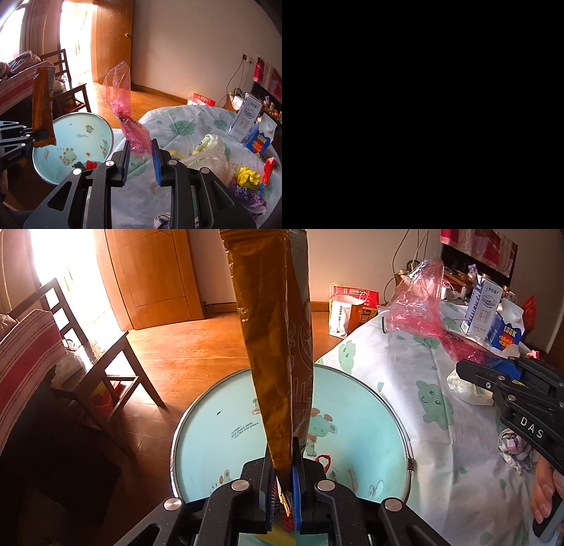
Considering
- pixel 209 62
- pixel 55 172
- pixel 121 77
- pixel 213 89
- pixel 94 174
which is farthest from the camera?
pixel 213 89

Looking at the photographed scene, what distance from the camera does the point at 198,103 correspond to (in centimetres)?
118.5

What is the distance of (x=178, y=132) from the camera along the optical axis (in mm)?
233

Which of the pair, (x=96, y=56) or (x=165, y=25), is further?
(x=96, y=56)

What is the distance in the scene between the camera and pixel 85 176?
2.56 inches

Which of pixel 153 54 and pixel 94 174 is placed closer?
pixel 94 174

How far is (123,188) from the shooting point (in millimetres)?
129

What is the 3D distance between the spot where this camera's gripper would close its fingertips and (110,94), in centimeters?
7.4

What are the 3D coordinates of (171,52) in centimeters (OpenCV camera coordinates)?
(46.3, -92.5, 134.4)

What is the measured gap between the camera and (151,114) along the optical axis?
0.287 metres

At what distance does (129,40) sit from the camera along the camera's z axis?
1.410 metres

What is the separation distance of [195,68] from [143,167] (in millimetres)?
1573

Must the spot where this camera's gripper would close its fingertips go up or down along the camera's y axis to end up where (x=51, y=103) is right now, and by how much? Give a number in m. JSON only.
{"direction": "up", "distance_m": 0.057}

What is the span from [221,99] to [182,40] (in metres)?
1.041

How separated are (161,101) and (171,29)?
1.129 meters

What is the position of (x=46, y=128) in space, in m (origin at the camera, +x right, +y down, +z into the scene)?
(-0.169, 0.023, 0.143)

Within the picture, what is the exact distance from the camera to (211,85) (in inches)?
50.48

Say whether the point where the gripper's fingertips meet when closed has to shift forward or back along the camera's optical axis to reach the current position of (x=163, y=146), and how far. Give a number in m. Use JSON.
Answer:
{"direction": "forward", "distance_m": 0.070}

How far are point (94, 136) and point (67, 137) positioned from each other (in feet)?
0.326

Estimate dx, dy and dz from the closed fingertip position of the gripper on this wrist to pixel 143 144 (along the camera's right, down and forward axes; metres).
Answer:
(0.003, -0.005, -0.016)

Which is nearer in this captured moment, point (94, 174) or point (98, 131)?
point (94, 174)

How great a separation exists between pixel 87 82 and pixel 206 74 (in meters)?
2.422

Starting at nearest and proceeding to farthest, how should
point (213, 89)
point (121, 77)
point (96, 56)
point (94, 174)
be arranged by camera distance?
point (94, 174) < point (121, 77) < point (213, 89) < point (96, 56)

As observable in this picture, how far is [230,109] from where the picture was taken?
1013 millimetres

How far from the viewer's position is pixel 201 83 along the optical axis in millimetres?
1350

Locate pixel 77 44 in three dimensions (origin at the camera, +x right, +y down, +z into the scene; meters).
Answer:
(-1.943, -2.204, 2.440)

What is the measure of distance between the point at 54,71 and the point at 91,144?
286 mm
